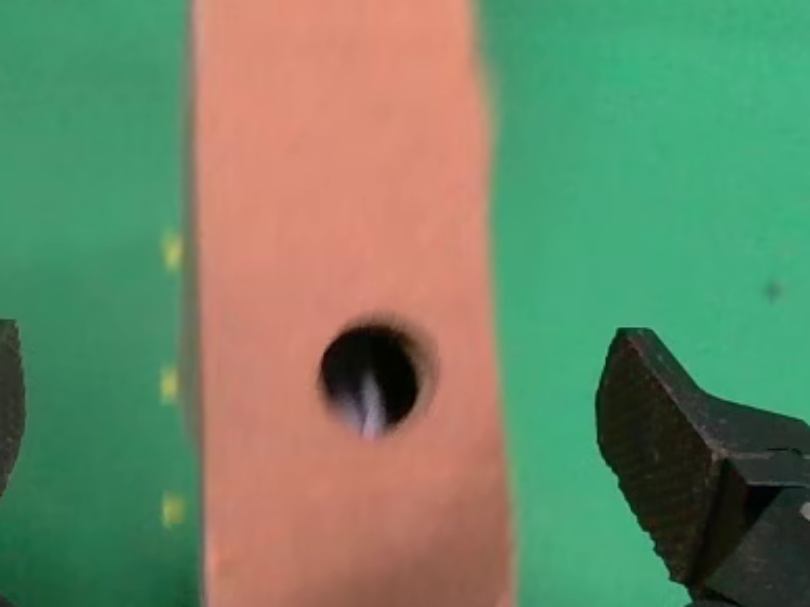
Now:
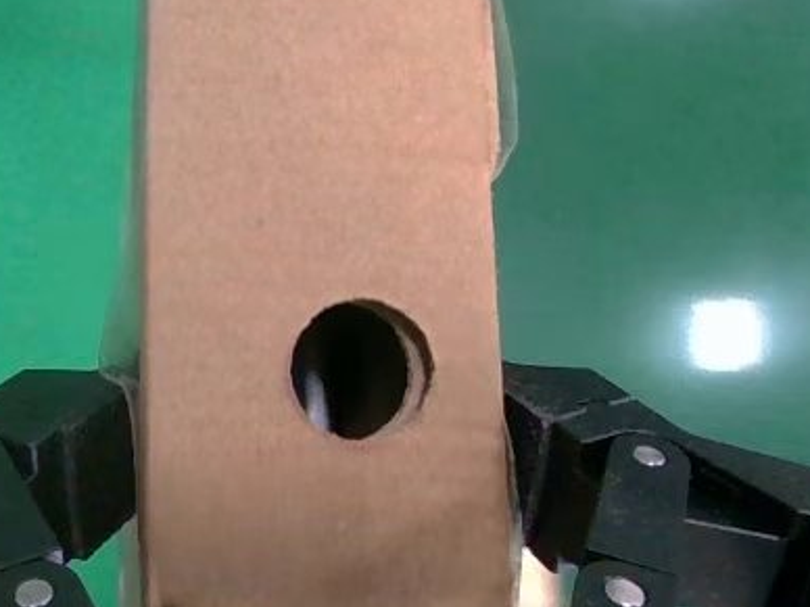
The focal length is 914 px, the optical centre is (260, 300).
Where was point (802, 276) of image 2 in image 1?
out of view
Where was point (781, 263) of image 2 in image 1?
out of view
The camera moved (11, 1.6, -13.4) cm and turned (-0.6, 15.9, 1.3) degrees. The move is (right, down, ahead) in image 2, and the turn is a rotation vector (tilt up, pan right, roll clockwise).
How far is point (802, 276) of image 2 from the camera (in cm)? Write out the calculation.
In image 1: out of view, so can't triangulate
Depth by eye ≈ 67.0 cm
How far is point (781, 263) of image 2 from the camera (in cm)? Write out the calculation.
In image 1: out of view, so can't triangulate
Depth by eye ≈ 66.8 cm
